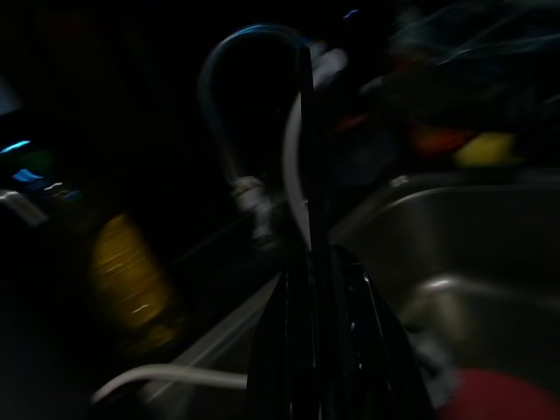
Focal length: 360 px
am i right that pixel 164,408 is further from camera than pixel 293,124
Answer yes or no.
No

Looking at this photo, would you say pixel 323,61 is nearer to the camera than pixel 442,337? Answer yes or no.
Yes

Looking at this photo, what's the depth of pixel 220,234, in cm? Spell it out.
Fifty-four centimetres

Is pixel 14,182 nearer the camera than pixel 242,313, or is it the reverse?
Pixel 14,182

